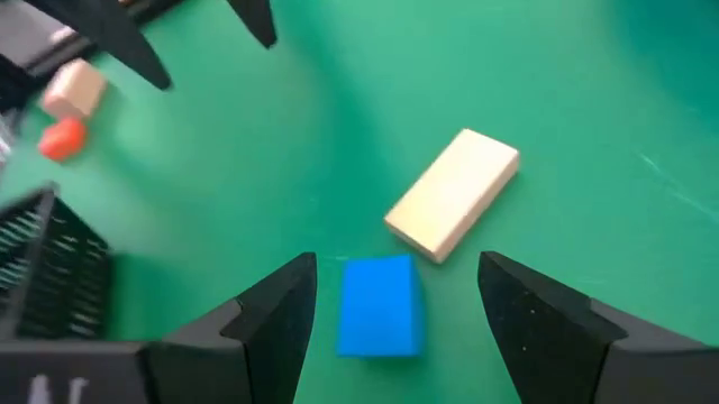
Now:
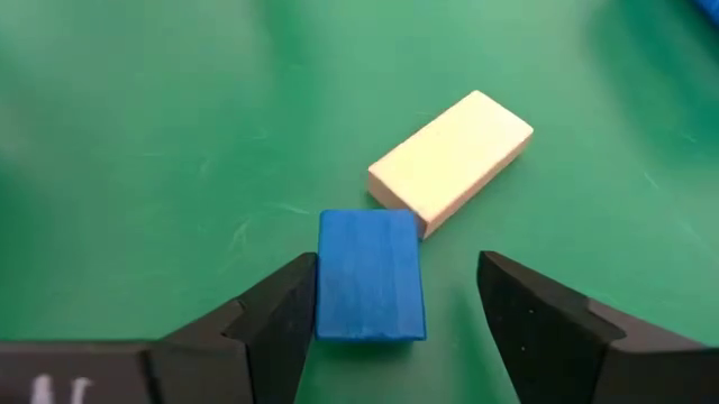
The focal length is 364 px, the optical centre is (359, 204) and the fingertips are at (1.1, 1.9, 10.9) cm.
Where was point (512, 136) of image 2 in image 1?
[499, 162]
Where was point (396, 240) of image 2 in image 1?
[396, 280]
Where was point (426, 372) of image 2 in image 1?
[448, 374]
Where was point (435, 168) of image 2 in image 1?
[435, 206]
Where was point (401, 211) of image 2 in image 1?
[401, 255]
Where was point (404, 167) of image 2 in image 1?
[411, 211]
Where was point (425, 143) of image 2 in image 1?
[425, 186]
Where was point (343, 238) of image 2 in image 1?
[359, 282]
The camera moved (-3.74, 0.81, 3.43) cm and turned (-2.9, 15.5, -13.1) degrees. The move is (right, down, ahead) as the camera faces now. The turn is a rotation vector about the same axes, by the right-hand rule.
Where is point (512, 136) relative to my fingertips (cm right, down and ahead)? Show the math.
Match in image 1: (499, 162)
Lens distortion: small
With the camera's turn undone = (499, 162) rotated by (2.9, -15.5, 13.1) degrees = (403, 167)
Disparity in x = 403 − 512 = -109 px
Pixels from centre = 403 − 359 = 44 px
Depth = (focal length × move right − pixels from centre × move ahead) ÷ disparity = (364 × (-3.74) − 44 × 3.43) ÷ (-109) = (-1361.36 − 150.92) ÷ (-109) = -1512.28 ÷ (-109) = 13.9 cm
Right of the camera = (x − centre x) × depth ÷ focal length = (512 − 359) × 13.9 ÷ 364 = 5.8 cm
Down from the camera = (y − centre y) × depth ÷ focal length = (136 − 204) × 13.9 ÷ 364 = -2.6 cm
Offset = (right, down, depth) − fingertips = (5.8, -2.6, 13.9) − (1.1, 1.9, 10.9) = (4.7, -4.5, 3.0) cm
Is that point where the fingertips would close? no
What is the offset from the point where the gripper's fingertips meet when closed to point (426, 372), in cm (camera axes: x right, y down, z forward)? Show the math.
Match in image 1: (448, 374)
Lens distortion: small
With the camera's turn undone = (448, 374) rotated by (2.9, -15.5, 13.1) degrees = (311, 354)
Disparity in x = 311 − 426 = -115 px
Pixels from centre = 311 − 359 = -48 px
Depth = (focal length × move right − pixels from centre × move ahead) ÷ disparity = (364 × (-3.74) − (-48) × 3.43) ÷ (-115) = (-1361.36 − (-164.64)) ÷ (-115) = -1196.72 ÷ (-115) = 10.4 cm
Right of the camera = (x − centre x) × depth ÷ focal length = (426 − 359) × 10.4 ÷ 364 = 1.9 cm
Down from the camera = (y − centre y) × depth ÷ focal length = (372 − 204) × 10.4 ÷ 364 = 4.8 cm
Offset = (right, down, depth) − fingertips = (1.9, 4.8, 10.4) − (1.1, 1.9, 10.9) = (0.8, 2.9, -0.5) cm
Is that point where the fingertips would close? no
